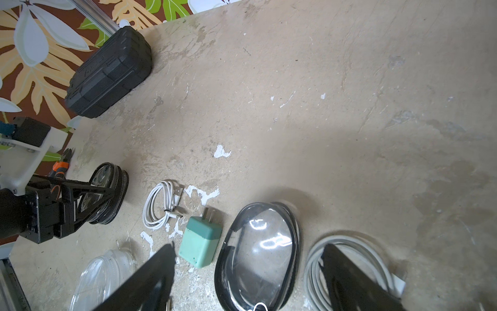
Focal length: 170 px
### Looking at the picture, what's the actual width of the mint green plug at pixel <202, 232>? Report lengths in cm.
Somewhere near 4.4 cm.

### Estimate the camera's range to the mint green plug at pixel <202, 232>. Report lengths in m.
Estimated at 0.216 m.

